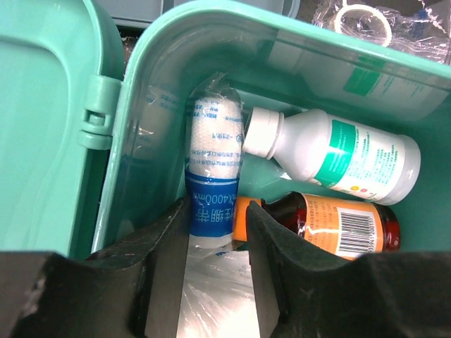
Q1. Under the convention that brightness falls off with distance from the lens in a depth image, which object shows up more dimly, the brown bottle located at (331,225) or the kit?
A1. The brown bottle

Q2. If a cloth is pulled across the picture starting from the right edge, which gets covered first: the brown bottle located at (331,225) or the wrapped bandage roll?
A2. The brown bottle

Q3. If the wrapped bandage roll and the kit were towed in a line straight toward the camera, would the wrapped bandage roll be in front?
A3. No

Q4. If the white bottle located at (339,158) is to end up where the wrapped bandage roll is now, must it go right or left in the camera view?
A4. Left

Q5. If the brown bottle located at (331,225) slid into the kit, which way would the kit get knocked from the camera's view, left or right?
A5. Left

Q6. Suppose the kit is dragged straight away from the white bottle located at (339,158). Which way does it move in the camera's view, right or left?
A6. Left

